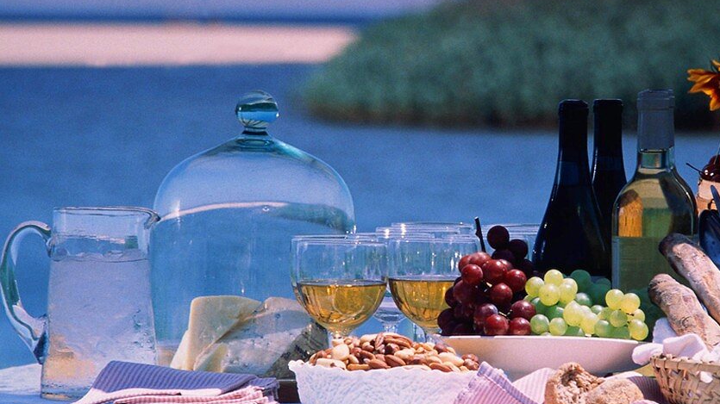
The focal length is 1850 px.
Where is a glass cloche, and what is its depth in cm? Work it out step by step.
Location: (239, 218)
Endpoints: (155, 333), (297, 150)
Size in pixels = √((297 − 155)² + (333 − 150)²) = 232 px
True size ≈ 22.0 cm
Distance = focal length × true size / size in pixels = 1850 × 22.0 / 232 = 175.4 cm
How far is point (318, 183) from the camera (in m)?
1.77
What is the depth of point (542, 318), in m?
1.60
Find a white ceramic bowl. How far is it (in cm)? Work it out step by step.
Location: (546, 352)
Endpoints: (443, 339), (631, 357)
Size in pixels = √((631 − 443)² + (357 − 339)²) = 189 px
True size ≈ 16.2 cm
Distance = focal length × true size / size in pixels = 1850 × 16.2 / 189 = 158.6 cm
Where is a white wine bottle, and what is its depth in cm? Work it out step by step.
Location: (650, 197)
Endpoints: (638, 290), (665, 90)
Size in pixels = √((665 − 638)² + (290 − 90)²) = 202 px
True size ≈ 18.4 cm
Distance = focal length × true size / size in pixels = 1850 × 18.4 / 202 = 168.5 cm
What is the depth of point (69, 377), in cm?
161.8
